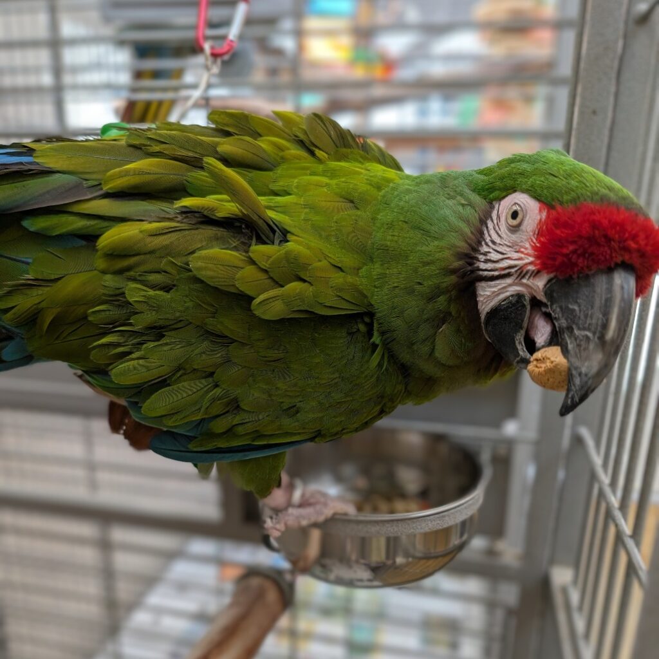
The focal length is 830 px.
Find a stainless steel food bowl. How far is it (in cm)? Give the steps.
Location: (383, 531)
Edge pixels: (278, 547), (488, 472)
Size in the image = √((488 − 278)² + (547 − 472)²) = 223 px
Physical size ≈ 13.0 cm
Depth = focal length × physical size / size in the image = 830 × 13.0 / 223 = 48.4 cm
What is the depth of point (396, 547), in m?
0.465
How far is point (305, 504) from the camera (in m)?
0.491
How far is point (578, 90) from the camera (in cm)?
45.4
